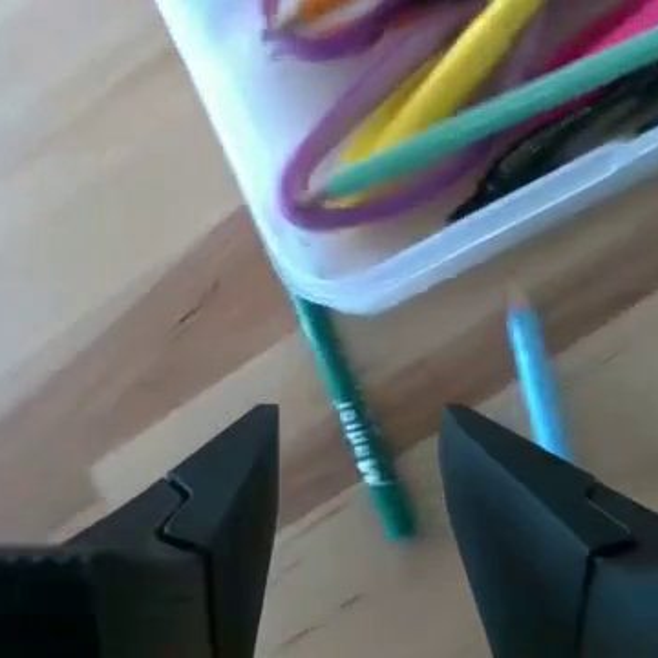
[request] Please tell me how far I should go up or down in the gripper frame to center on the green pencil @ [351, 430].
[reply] 22mm down
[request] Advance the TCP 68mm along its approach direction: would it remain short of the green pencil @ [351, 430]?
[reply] no
